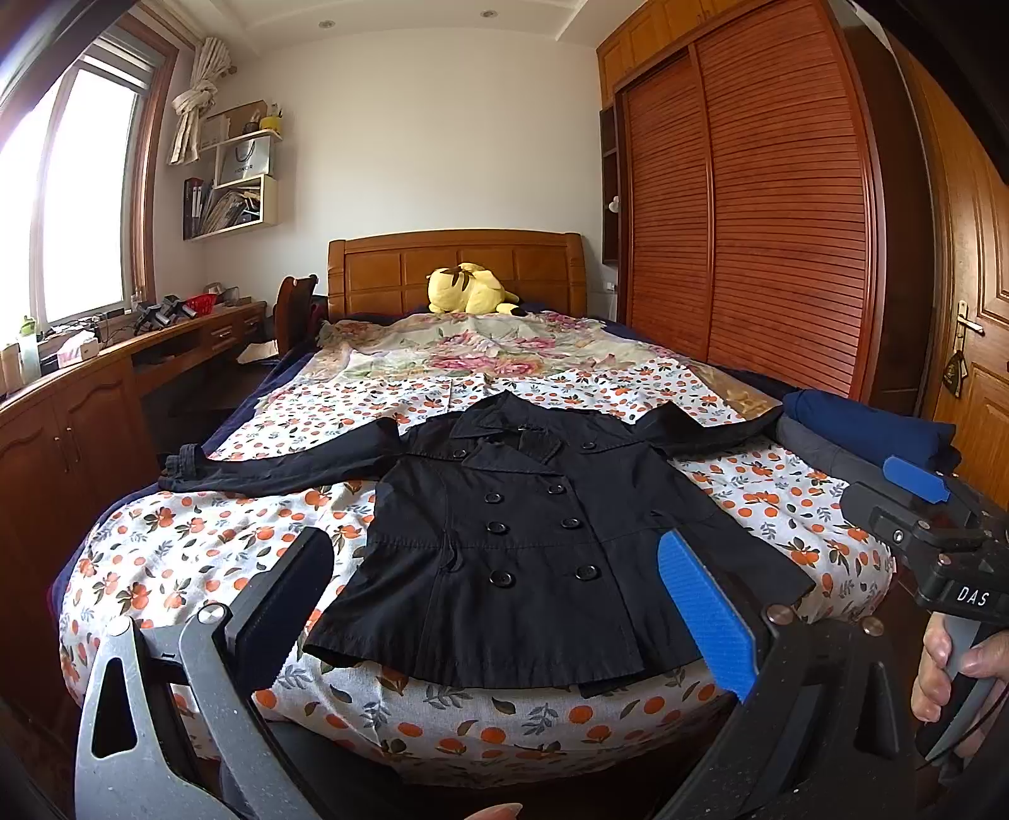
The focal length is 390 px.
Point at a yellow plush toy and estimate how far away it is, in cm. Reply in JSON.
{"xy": [467, 289], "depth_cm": 178.5}
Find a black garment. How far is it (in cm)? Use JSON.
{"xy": [509, 568], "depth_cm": 37.0}
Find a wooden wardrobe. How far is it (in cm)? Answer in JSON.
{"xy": [775, 220], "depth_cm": 76.9}
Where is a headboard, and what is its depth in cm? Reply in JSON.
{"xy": [376, 274], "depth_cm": 184.8}
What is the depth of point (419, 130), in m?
1.644
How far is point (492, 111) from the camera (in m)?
1.664
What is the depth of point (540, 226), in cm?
200.4
